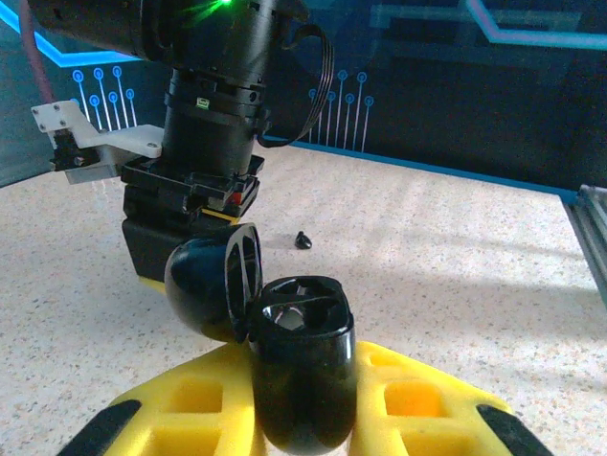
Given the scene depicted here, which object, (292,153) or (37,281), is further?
(292,153)

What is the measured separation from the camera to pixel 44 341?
0.270m

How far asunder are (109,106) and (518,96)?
26.18 inches

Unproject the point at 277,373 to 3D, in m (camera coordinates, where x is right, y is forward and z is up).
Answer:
(-0.004, 0.063, -0.025)

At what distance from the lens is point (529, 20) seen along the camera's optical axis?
53.4cm

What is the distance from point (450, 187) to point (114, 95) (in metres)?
0.571

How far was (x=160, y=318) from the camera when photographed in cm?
29.8

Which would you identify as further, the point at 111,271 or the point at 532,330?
the point at 111,271

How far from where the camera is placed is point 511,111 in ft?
1.939

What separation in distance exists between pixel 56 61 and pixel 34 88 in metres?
0.051

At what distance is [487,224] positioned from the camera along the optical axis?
0.465m

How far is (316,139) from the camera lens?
0.750 meters

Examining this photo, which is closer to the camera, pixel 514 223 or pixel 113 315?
pixel 113 315

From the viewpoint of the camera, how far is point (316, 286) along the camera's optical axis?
0.093 metres

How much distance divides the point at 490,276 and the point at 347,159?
1.154 ft

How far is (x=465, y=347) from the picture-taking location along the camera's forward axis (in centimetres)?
28.6

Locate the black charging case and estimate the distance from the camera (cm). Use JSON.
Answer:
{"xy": [299, 371], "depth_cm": 6.2}

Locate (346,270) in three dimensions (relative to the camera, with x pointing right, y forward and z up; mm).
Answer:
(42, 367, -42)
